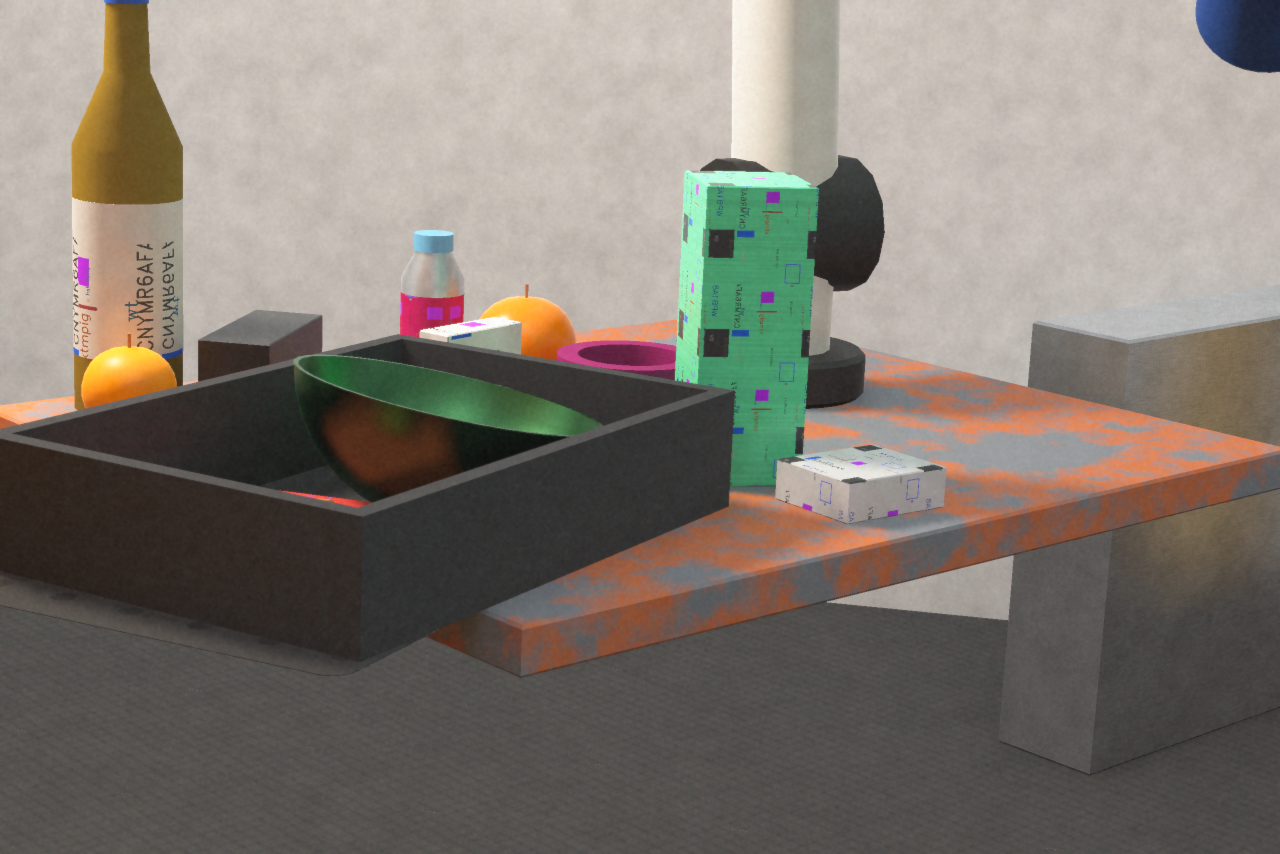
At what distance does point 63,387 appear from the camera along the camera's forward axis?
4136 mm

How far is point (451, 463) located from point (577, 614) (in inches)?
4.93

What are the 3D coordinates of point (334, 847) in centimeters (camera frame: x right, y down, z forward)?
(-37.1, 51.1, 289.2)

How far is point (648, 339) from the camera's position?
2.020m

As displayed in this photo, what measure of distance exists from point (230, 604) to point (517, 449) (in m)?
0.204

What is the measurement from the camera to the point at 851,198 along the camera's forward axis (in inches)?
70.29

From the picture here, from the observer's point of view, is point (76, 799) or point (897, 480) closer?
point (897, 480)

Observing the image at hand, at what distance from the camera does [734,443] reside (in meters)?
1.541

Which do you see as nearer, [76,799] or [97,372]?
[97,372]

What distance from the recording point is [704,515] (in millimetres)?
1474

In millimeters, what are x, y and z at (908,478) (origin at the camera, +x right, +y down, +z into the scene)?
(169, 32, 1496)

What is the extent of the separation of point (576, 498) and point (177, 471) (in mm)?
230

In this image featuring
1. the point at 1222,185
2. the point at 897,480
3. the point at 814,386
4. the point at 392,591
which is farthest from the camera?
the point at 1222,185

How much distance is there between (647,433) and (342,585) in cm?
27.6

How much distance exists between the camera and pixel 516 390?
1.504 meters

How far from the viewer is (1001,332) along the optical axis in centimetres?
379.9

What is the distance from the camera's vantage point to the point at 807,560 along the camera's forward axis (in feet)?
4.572
